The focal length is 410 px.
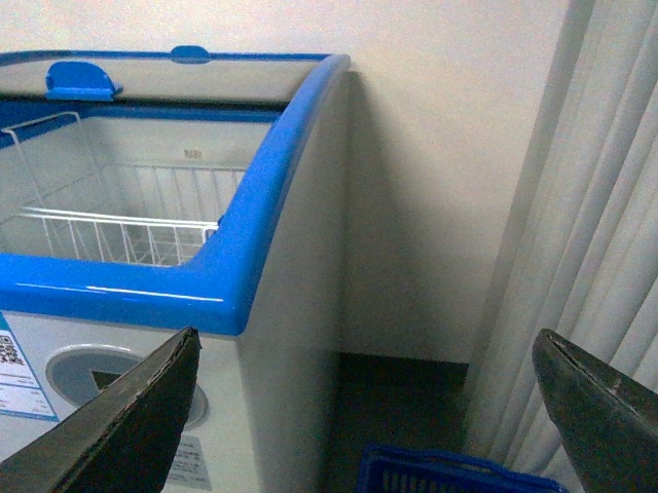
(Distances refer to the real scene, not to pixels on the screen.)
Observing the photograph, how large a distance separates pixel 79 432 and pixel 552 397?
0.10 meters

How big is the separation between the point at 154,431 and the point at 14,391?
0.932 ft

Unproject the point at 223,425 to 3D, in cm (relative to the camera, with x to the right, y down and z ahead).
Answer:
(-6.8, 11.3, 26.4)

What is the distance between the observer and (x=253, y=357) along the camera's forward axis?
0.25m

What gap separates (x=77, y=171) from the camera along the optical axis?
0.71 metres

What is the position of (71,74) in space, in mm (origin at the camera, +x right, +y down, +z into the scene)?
(-282, -194, 444)

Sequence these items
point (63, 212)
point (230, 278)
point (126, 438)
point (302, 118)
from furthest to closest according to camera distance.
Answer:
point (63, 212) > point (302, 118) > point (230, 278) > point (126, 438)

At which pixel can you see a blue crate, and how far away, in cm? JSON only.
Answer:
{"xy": [442, 475], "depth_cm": 66.5}

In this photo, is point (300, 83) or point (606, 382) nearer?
point (606, 382)

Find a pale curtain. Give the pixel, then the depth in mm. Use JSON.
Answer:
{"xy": [586, 205], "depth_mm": 467}

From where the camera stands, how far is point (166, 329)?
22.3 centimetres

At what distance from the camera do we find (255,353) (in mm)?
256

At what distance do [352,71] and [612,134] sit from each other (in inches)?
16.59

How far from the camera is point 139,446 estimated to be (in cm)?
7.4

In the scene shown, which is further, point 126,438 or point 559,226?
point 559,226

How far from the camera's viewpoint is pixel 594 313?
0.47 meters

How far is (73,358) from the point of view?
0.25m

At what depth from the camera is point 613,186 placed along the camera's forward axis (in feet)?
1.43

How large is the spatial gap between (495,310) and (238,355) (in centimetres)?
72.2
